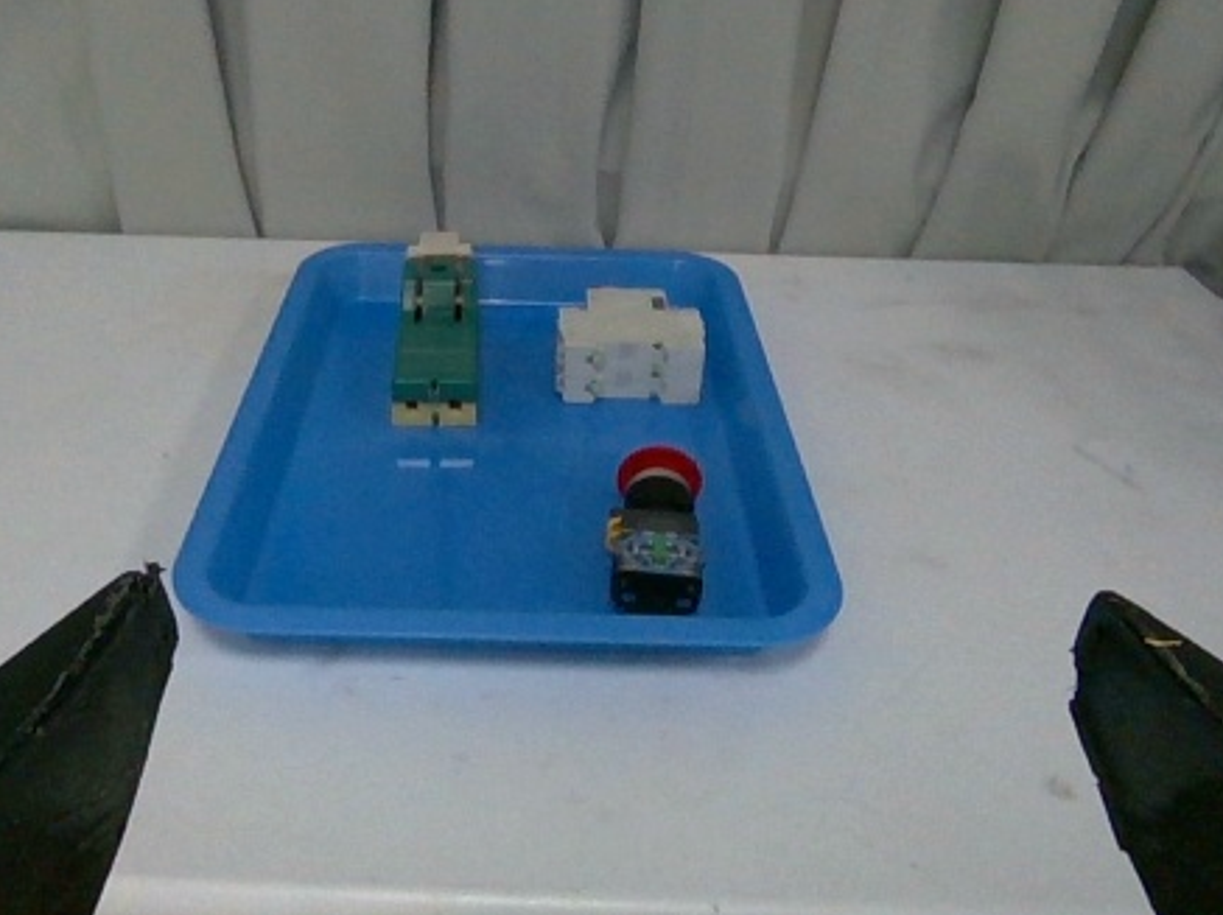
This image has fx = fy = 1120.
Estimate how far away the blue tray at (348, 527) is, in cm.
51.7
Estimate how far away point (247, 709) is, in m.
0.421
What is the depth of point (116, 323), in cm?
66.9
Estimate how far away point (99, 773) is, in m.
0.086
